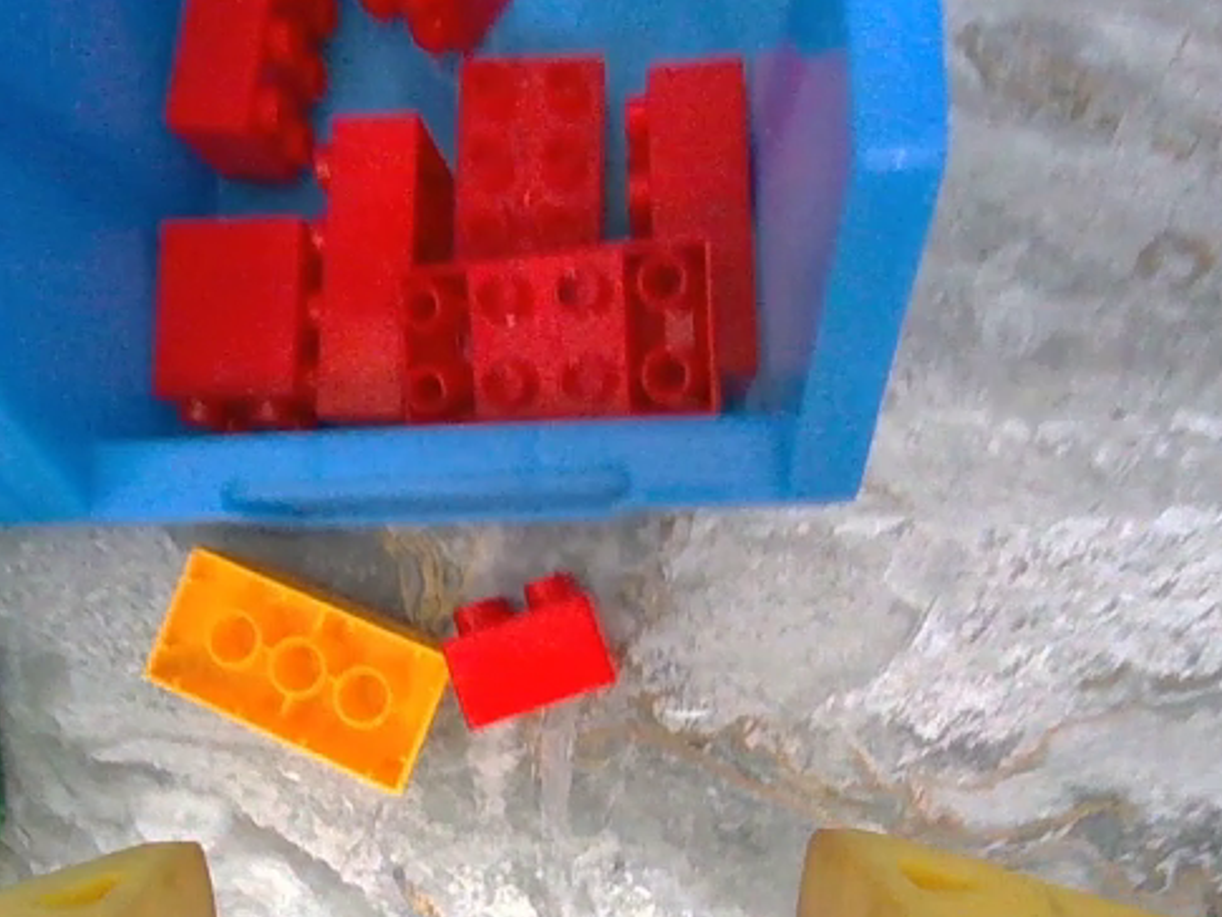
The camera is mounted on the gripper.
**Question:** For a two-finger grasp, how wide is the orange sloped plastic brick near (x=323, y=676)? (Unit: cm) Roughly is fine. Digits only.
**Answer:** 3

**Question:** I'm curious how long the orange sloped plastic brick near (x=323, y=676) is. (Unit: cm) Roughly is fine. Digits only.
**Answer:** 6

